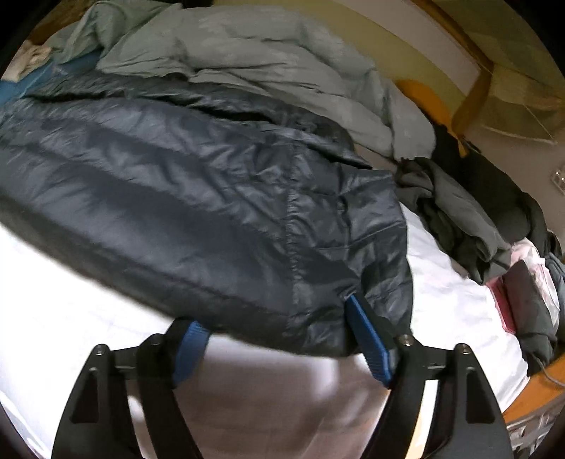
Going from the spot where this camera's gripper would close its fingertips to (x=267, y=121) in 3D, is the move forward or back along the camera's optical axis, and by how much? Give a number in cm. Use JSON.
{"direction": "forward", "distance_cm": 7.6}

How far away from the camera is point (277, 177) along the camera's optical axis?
0.145 meters

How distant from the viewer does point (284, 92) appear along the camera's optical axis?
42.9 cm

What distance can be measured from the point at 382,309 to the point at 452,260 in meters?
0.251

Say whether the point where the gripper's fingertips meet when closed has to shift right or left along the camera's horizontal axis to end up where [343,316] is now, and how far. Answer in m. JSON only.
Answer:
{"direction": "right", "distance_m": 0.032}

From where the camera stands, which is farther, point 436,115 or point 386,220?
point 436,115

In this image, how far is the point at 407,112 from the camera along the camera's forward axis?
53.5cm

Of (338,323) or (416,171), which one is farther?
(416,171)

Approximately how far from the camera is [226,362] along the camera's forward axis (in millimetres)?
95

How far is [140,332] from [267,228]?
0.297ft

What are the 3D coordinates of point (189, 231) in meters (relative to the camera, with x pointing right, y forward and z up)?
(-0.042, 0.094, 0.003)

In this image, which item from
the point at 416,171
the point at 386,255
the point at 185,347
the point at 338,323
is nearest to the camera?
the point at 185,347

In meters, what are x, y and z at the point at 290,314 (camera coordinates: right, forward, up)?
(0.004, 0.097, -0.035)

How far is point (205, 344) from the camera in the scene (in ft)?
0.305

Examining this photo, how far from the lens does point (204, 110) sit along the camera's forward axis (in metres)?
0.180

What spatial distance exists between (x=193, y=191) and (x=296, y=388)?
0.403 ft

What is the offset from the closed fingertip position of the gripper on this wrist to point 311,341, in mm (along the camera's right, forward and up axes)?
(14, -30, -15)

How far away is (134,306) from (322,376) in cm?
11.3

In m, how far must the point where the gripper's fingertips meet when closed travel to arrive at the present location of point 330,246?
0.043

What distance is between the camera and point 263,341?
10.2cm

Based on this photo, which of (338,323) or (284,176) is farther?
(284,176)

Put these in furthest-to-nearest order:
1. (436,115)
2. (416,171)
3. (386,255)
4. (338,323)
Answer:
(436,115)
(416,171)
(386,255)
(338,323)

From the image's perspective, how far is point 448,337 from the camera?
0.492ft

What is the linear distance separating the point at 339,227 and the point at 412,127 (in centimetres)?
64.5

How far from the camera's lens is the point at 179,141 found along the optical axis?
0.419 ft

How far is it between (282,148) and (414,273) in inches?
6.98

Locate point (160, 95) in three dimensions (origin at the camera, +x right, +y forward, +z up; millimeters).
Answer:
(-120, 156, 141)
